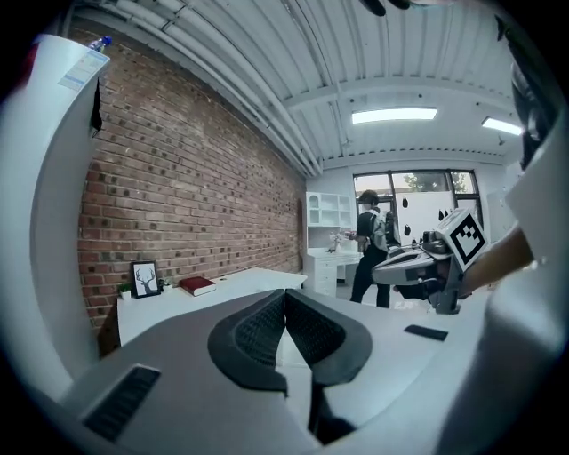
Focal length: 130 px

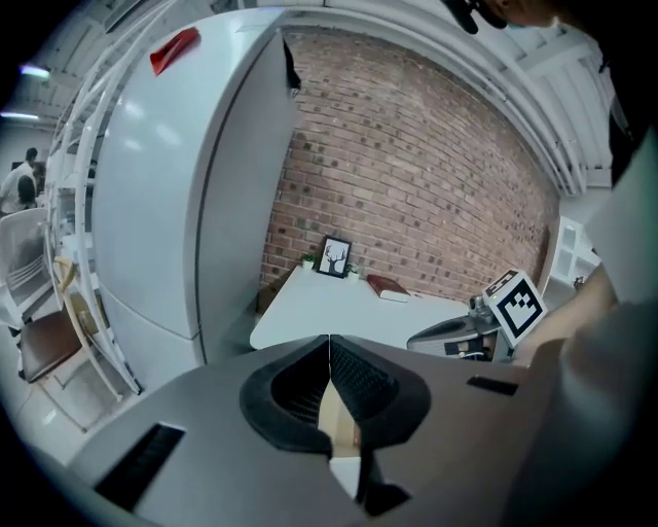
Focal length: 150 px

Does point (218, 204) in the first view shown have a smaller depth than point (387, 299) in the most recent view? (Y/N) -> N.
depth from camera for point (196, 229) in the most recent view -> About 0.8 feet.
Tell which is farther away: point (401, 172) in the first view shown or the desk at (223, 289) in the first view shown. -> Point (401, 172) in the first view shown.
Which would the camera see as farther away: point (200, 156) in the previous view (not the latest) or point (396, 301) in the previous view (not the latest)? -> Point (396, 301) in the previous view (not the latest).
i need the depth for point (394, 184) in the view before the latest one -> About 8.4 feet.
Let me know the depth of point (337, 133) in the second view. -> About 2.3 feet.
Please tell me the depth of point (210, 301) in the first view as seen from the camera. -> About 2.1 feet.
